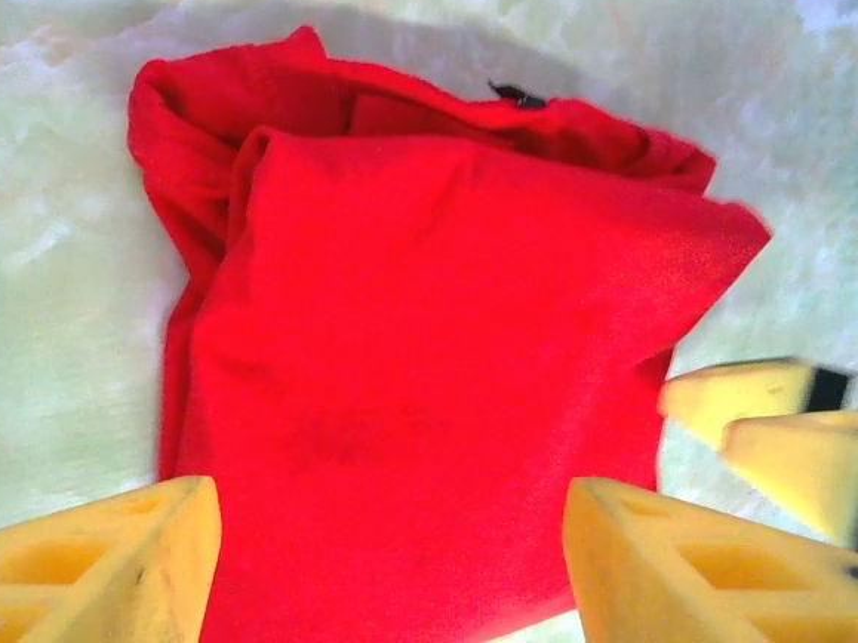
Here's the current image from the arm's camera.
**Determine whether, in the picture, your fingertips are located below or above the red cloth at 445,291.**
Below.

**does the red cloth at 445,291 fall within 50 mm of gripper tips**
No.

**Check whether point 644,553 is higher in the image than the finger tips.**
No.

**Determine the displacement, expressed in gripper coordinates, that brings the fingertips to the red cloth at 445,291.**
17 mm to the right, 20 mm down and 95 mm forward.

